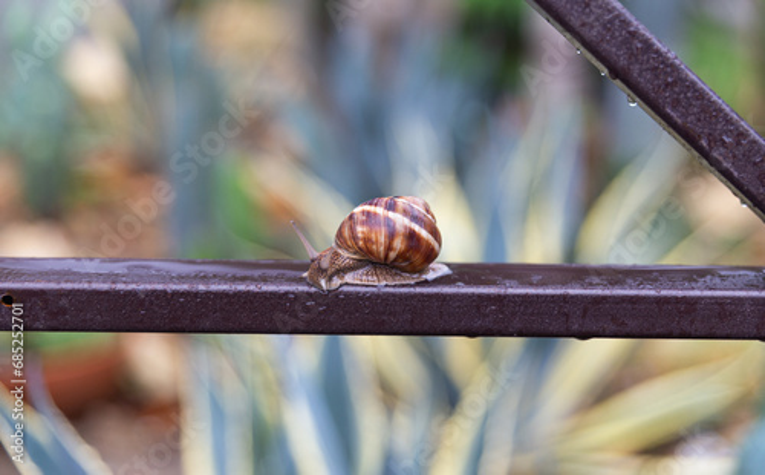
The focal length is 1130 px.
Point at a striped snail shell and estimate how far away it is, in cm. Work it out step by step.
Location: (380, 245)
Edge pixels: (305, 275), (438, 230)
Apparent size = sqrt((438 - 305)^2 + (275 - 230)^2) = 140 px
True size: about 4.7 cm
Depth = focal length * true size / apparent size = 1130 * 4.7 / 140 = 37.9 cm
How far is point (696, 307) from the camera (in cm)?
31.5
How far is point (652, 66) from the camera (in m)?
0.305
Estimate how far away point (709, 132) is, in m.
0.306
